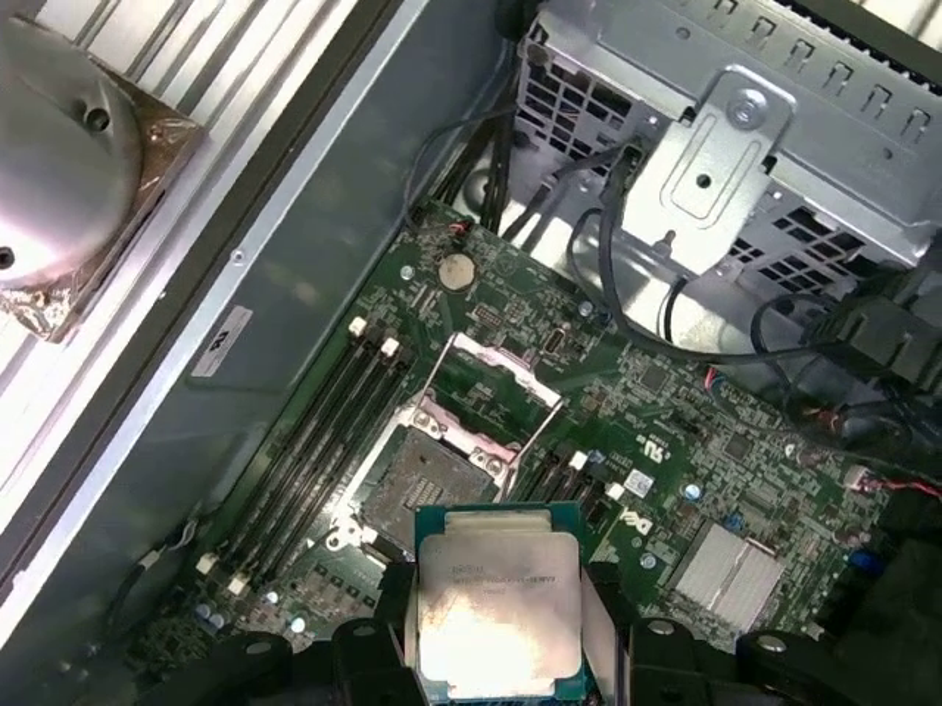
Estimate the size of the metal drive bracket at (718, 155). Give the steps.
Real size ≈ 8.7 cm
Edge pixels: (658, 253), (763, 83)
Size in pixels = √((763 − 658)² + (253 − 83)²) = 200 px
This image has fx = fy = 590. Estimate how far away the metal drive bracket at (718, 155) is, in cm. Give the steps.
Distance = focal length × real size / size in pixels = 590 × 8.7 / 200 = 25.7 cm
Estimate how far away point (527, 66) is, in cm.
27.4
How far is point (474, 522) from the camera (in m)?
0.158
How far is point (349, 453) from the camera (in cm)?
31.8
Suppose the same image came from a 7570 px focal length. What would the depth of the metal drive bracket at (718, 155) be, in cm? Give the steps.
Distance = focal length × real size / size in pixels = 7570 × 8.7 / 200 = 329.3 cm
